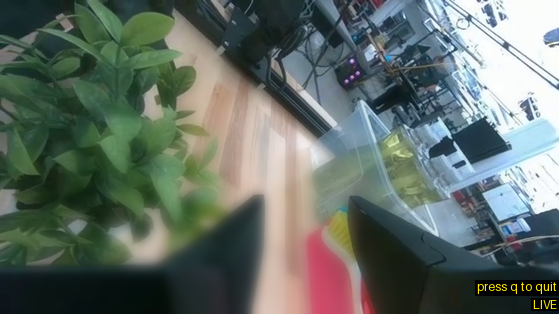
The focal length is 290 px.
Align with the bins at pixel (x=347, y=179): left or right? right
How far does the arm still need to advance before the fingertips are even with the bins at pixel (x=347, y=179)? 36 cm
